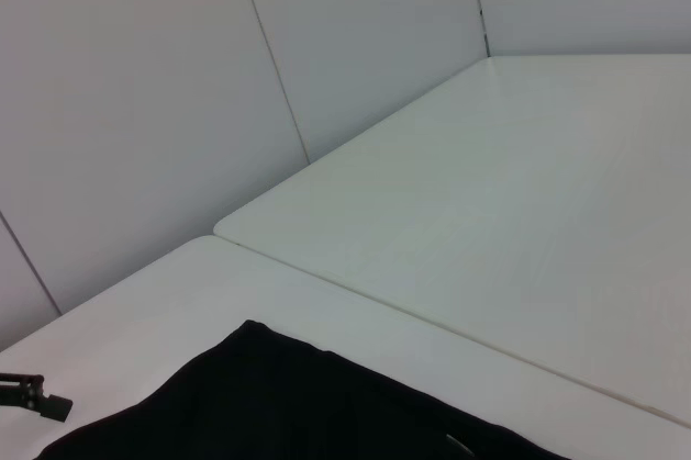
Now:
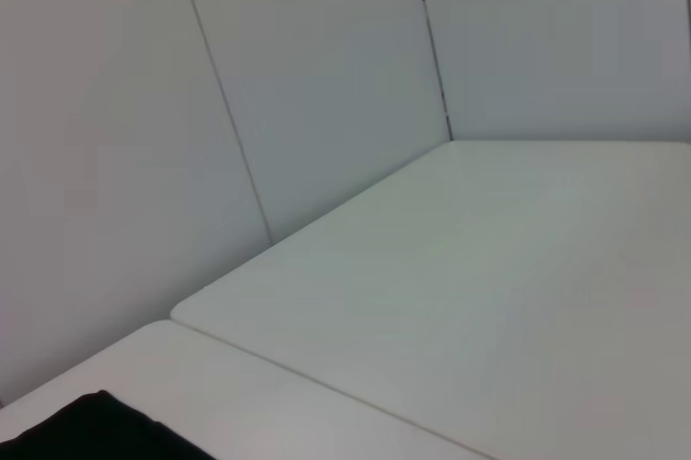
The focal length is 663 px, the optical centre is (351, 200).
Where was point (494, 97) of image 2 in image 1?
[535, 10]
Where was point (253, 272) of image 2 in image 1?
[290, 191]
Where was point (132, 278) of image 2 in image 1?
[176, 196]
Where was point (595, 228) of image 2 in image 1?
[633, 144]
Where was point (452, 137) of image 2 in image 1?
[489, 53]
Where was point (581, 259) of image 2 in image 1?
[616, 174]
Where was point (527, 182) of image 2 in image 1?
[566, 99]
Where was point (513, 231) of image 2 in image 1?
[549, 147]
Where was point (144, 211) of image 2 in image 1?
[184, 131]
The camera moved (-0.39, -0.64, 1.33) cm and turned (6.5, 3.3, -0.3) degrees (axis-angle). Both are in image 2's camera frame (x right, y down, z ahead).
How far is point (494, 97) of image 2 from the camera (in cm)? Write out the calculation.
Same point in image 1: (535, 10)
Lens distortion: small
Without the rotation = (535, 10) rotated by (-6.5, -3.3, 0.3) degrees = (491, 92)
Parallax in y = 92 - 97 = -5 px, too small to triangulate
Estimated depth ≈ 105.1 cm
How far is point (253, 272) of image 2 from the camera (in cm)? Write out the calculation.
Same point in image 1: (290, 191)
Lens distortion: small
Without the rotation = (290, 191) rotated by (-6.5, -3.3, 0.3) degrees = (251, 266)
Parallax in y = 266 - 272 = -6 px, too small to triangulate
Estimated depth ≈ 87.1 cm
